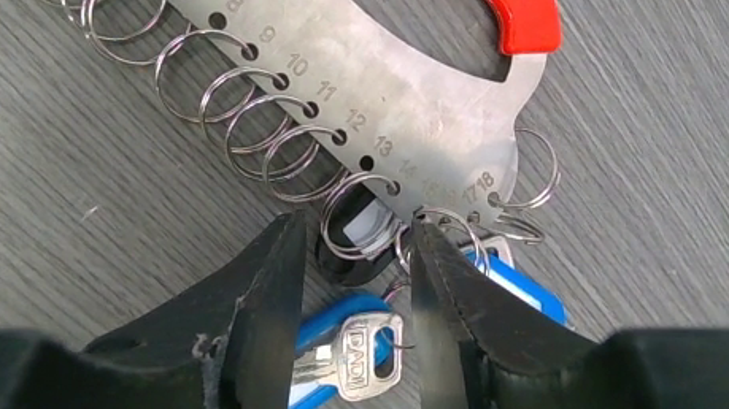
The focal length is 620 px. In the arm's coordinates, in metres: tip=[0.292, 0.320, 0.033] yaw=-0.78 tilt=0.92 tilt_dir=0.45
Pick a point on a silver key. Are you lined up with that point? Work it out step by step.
Silver key: at (340, 363)
Spot straight below the gripper: (332, 228)
Gap right in the image ≈ 0.002 m
Gap up in the image ≈ -0.036 m
Image right, in the arm's axes = (cos(yaw), sin(yaw)) = (cos(-0.78), sin(-0.78)) = (0.711, -0.703)
Image up, in the arm's axes = (-sin(yaw), cos(yaw)) = (0.703, 0.711)
Move = gap right × image right + gap up × image up = 0.002 × (0.711, -0.703) + (-0.036) × (0.703, 0.711) = (-0.024, -0.027) m
New position = tip + move = (0.292, 0.320) + (-0.024, -0.027) = (0.268, 0.293) m
Length of the move = √((-0.024)² + (-0.027)²) = 0.036 m
Lined up (within 0.02 m)? 0.036 ≥ 0.02, so no
